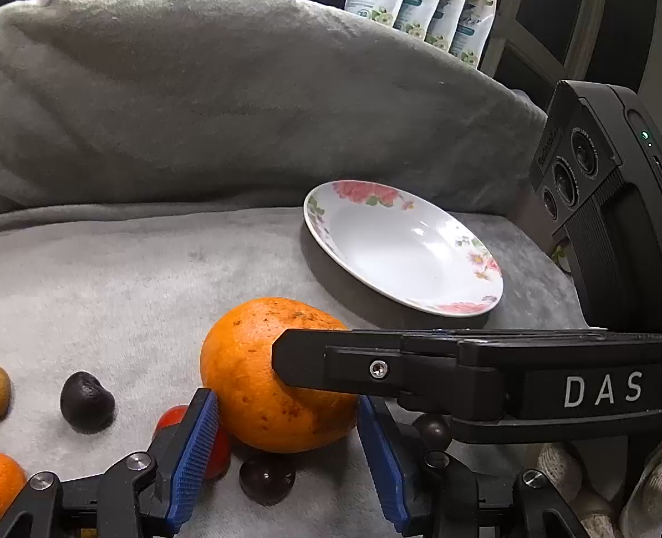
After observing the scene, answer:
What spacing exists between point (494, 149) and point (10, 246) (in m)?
0.53

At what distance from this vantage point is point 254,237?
0.869 feet

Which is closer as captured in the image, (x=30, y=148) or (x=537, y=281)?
(x=30, y=148)

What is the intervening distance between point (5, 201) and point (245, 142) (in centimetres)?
21.4

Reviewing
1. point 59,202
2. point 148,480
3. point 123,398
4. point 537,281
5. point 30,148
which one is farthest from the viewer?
point 537,281

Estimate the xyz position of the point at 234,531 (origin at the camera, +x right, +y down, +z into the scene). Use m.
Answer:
(-0.036, 0.104, 0.103)

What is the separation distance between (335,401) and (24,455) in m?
0.15

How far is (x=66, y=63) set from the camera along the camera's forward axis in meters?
0.15

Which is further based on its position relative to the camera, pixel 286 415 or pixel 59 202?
pixel 59 202

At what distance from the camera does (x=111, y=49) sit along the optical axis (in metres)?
0.16

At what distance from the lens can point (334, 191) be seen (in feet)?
1.01

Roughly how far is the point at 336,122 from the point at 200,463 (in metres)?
0.27

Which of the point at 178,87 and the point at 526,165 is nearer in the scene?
the point at 178,87

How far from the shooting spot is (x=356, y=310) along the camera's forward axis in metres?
0.23

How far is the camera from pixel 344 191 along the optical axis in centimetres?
31.7

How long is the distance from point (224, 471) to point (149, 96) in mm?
239

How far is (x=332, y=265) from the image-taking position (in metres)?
0.26

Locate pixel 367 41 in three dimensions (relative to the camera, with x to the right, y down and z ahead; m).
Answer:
(0.037, -0.196, 0.246)

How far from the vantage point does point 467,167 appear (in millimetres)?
403

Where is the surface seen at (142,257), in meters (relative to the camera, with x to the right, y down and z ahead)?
(-0.130, -0.011, 0.211)

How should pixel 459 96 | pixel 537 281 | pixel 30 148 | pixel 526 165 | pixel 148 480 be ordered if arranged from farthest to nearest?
pixel 526 165
pixel 537 281
pixel 459 96
pixel 30 148
pixel 148 480

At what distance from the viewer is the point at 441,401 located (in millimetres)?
64

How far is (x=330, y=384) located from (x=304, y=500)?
7.2 cm
